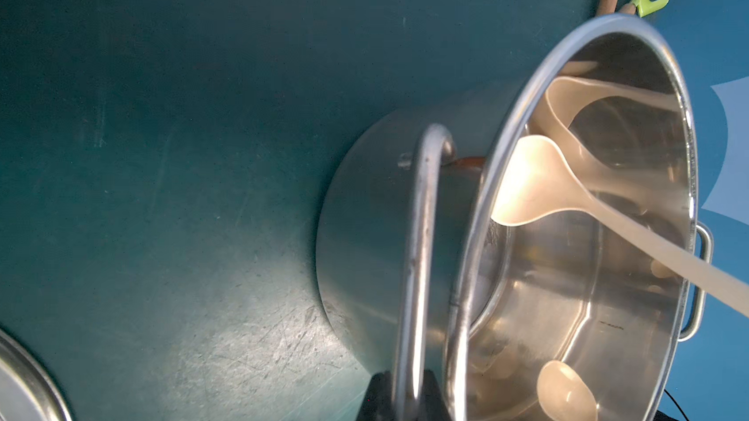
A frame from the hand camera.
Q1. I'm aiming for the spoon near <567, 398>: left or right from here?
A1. Right

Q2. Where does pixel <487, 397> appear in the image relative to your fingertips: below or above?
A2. Below

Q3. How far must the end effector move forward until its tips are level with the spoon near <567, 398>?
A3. 9 centimetres

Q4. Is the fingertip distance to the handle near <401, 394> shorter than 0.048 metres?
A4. Yes

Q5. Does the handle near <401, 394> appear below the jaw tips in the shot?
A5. Yes

